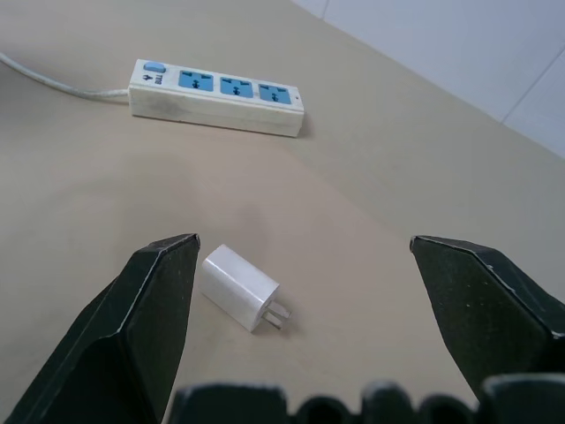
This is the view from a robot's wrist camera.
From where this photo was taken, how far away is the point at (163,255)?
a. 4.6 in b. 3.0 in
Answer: b
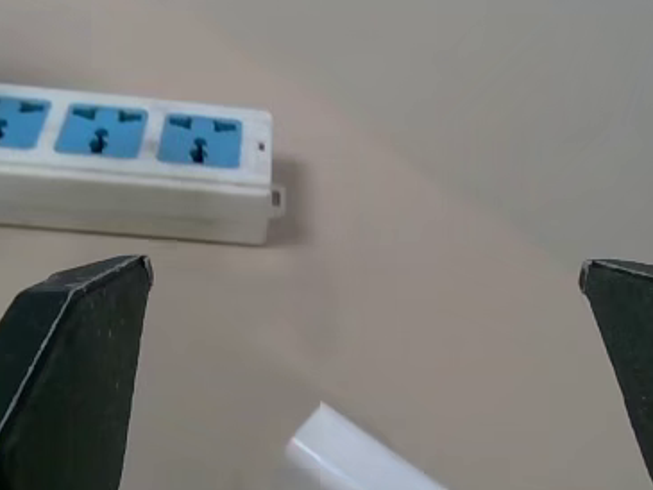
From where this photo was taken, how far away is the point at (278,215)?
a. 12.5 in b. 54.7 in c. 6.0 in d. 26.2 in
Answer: a
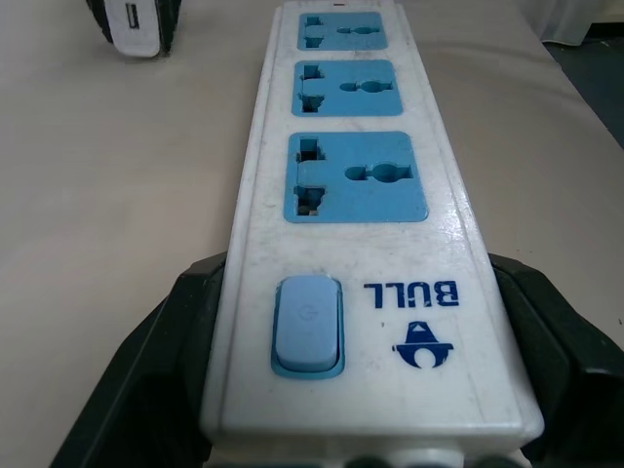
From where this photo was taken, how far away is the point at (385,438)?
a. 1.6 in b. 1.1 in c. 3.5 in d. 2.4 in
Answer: d
